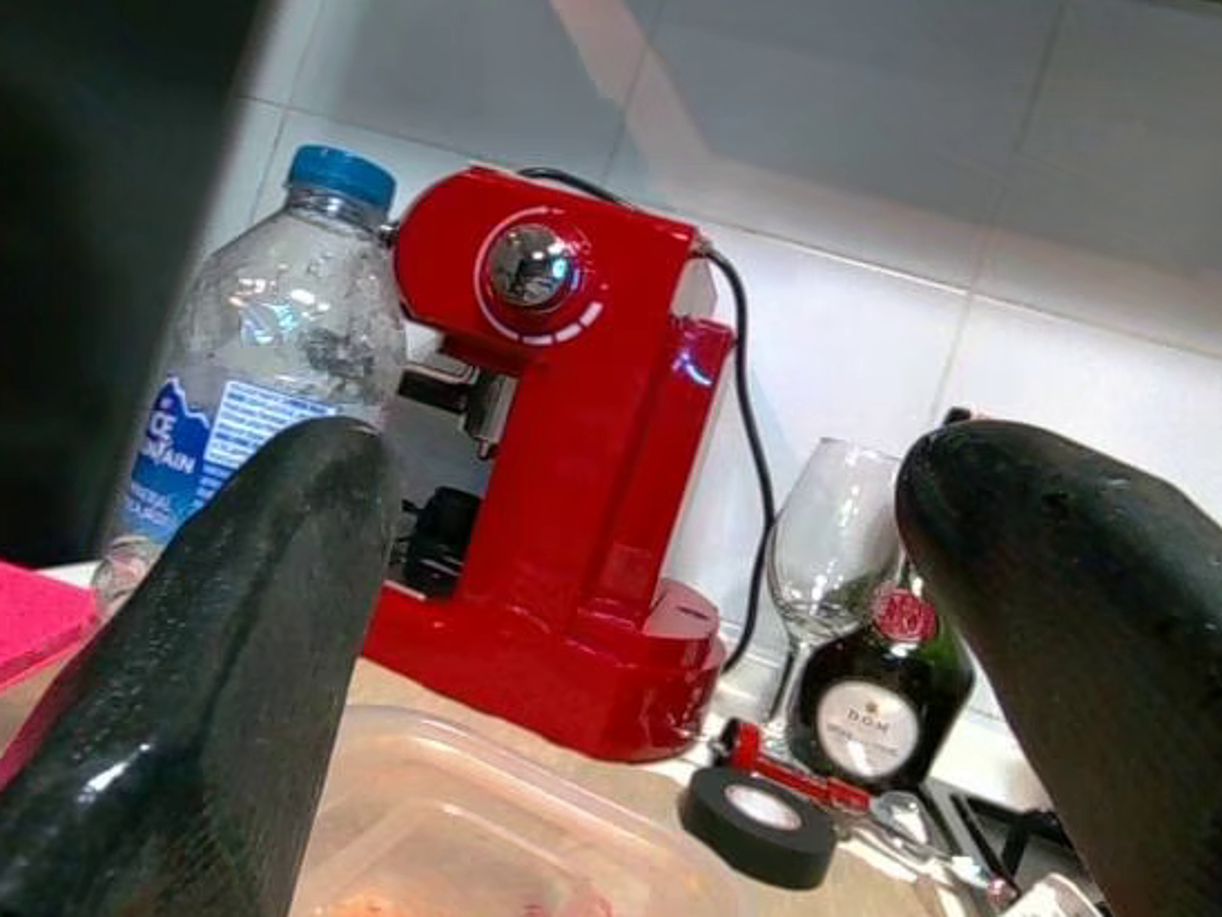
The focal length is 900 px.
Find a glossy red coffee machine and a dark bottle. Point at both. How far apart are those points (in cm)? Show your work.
Glossy red coffee machine: pixel (578, 467), depth ≈ 47.9 cm
Dark bottle: pixel (879, 703), depth ≈ 52.2 cm
Gap in the image plane ≈ 22.6 cm
Depth gap = 52.2 - 47.9 = 4.3 cm
Straight-line distance = √(gap in the image plane² + depth gap²) = √(22.6² + 4.3²) = 23.0 cm
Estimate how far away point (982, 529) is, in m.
0.087
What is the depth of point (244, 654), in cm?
6.1
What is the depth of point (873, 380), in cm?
65.9
